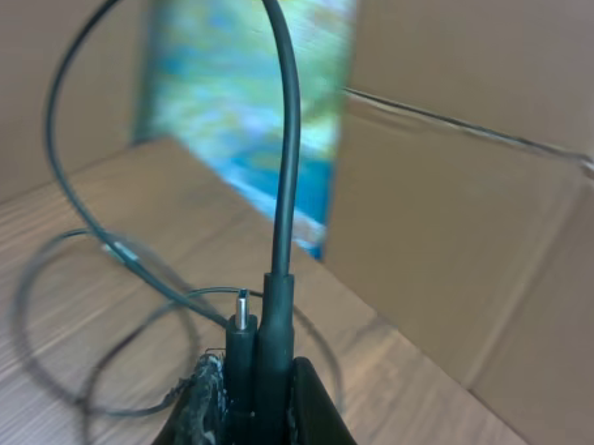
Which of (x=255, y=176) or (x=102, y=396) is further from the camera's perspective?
(x=255, y=176)

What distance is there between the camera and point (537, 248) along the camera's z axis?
372 mm

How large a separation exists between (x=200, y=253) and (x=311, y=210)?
0.142 m

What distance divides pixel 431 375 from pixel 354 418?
0.115 metres

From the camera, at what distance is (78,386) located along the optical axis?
1.181ft

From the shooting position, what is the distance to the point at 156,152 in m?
0.566

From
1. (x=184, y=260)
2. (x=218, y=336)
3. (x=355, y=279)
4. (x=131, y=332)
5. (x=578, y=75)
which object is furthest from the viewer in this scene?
(x=355, y=279)

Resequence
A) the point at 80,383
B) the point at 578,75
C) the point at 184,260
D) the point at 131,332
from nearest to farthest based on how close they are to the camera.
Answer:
1. the point at 578,75
2. the point at 80,383
3. the point at 131,332
4. the point at 184,260

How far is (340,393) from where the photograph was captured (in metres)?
0.437

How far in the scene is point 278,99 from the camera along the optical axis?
46.3 cm

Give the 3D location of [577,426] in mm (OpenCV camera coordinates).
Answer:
(283, 206, 443)

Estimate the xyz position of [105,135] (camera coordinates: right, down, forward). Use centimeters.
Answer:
(-23.8, -10.8, 50.9)

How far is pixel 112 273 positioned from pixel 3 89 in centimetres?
20.2

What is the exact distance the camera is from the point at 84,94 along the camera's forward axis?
44.4cm

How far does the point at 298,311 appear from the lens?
0.483 m

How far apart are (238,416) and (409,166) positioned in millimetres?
359

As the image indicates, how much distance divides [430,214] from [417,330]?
0.164 meters

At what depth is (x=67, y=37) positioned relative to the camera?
38.7 cm

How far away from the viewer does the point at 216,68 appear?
1.599 ft

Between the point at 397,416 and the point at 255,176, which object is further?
the point at 255,176

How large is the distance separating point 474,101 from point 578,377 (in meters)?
0.281

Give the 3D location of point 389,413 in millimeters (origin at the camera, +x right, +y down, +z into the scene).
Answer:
(95, 197, 442)

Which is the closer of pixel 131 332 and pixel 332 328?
pixel 131 332
